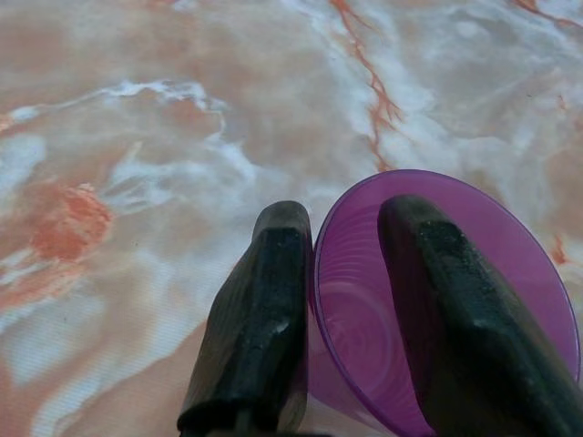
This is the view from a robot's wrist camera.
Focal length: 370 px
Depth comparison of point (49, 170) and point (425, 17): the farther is point (425, 17).
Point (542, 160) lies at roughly 24 centimetres from the camera.
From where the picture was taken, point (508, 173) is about 23 centimetres away.
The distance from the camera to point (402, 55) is 28 centimetres.
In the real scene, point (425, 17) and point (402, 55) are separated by 7 centimetres, point to point.
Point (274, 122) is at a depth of 23 centimetres.
